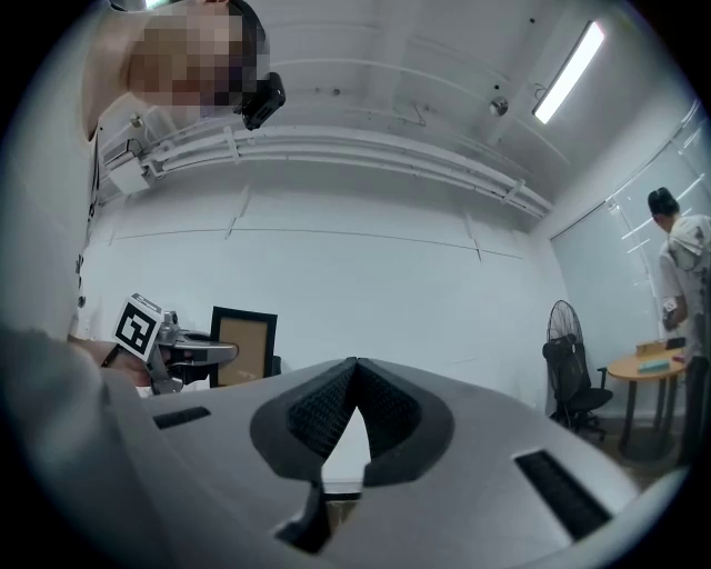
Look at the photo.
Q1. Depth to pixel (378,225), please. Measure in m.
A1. 1.54

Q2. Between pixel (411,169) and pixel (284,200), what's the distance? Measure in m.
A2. 1.27

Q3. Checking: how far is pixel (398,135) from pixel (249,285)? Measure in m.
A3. 2.09

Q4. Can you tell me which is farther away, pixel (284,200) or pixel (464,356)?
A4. pixel (284,200)

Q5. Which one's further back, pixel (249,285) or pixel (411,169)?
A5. pixel (411,169)

